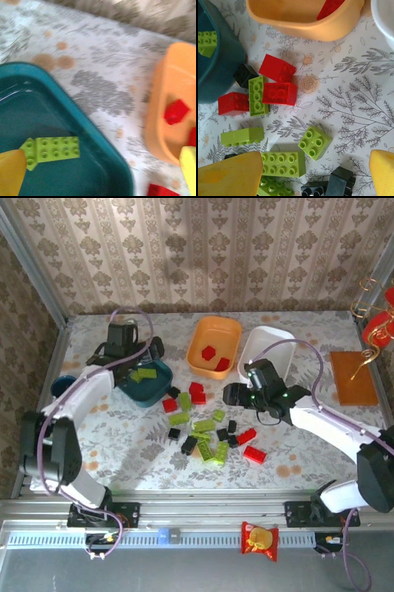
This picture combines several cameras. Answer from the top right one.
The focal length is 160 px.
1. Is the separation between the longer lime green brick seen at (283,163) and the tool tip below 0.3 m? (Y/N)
Y
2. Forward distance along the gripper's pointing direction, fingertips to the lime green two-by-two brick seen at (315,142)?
8.5 cm
